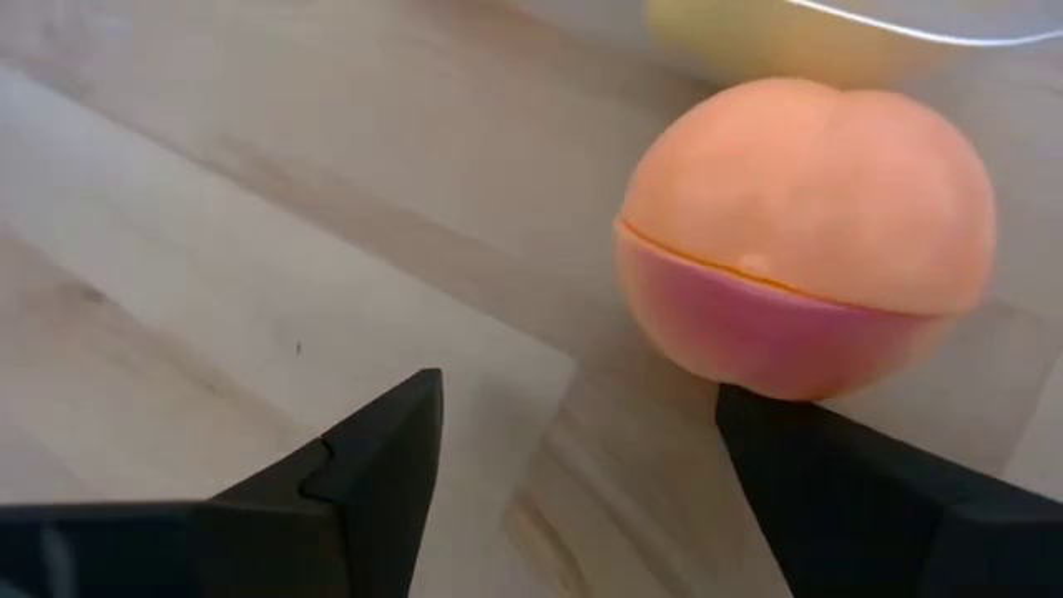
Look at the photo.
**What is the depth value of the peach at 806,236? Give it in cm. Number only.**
7.0

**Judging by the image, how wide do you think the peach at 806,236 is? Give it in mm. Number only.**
52

